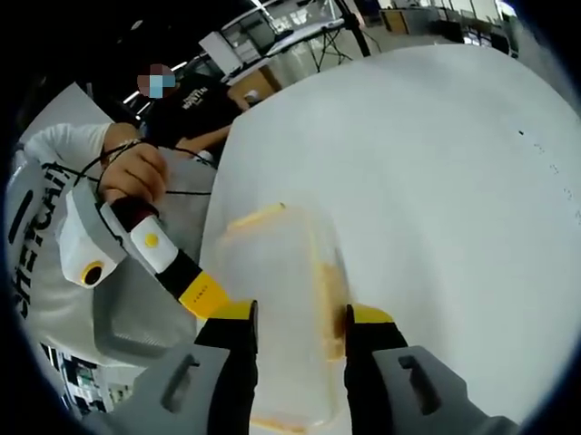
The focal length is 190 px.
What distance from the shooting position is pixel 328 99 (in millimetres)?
358

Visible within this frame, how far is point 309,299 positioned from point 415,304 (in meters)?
0.105

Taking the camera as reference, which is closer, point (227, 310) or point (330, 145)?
point (227, 310)

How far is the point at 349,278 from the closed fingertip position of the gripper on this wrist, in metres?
0.062

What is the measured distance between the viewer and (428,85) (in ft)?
0.801

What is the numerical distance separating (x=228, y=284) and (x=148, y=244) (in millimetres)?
178

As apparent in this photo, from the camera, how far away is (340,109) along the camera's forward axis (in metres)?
0.316

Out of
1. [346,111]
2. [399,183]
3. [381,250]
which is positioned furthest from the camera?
[346,111]

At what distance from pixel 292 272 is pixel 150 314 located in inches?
10.02

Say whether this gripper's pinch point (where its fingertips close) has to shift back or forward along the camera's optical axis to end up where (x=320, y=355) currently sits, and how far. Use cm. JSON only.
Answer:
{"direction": "forward", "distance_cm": 2.2}

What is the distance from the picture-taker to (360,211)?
204 mm

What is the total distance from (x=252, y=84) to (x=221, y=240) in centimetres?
173.0

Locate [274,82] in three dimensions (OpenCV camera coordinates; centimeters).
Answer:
(-23.6, -137.7, 155.5)

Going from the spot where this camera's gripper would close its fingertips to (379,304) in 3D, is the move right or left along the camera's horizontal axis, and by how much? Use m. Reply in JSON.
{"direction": "right", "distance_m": 0.062}

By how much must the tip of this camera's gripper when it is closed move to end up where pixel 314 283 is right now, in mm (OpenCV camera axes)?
(6, 9, 63)

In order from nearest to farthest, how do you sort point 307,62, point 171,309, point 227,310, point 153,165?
point 227,310 < point 153,165 < point 171,309 < point 307,62

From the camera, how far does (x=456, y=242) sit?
5.39 inches

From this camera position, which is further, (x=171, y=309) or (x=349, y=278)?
(x=171, y=309)

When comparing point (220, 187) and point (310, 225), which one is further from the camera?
point (220, 187)

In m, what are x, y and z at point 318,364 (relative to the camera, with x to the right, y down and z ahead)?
(0.019, 0.139, 0.146)

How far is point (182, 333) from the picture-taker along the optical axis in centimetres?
24.1

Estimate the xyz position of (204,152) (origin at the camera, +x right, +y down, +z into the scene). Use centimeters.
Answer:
(-47.3, -34.5, 85.1)

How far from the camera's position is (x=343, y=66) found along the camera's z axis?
43.6cm

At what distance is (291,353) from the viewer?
0.163m

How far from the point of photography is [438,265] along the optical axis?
5.45 inches

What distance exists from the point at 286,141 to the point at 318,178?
13.2 cm

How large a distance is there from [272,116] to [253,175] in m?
0.207
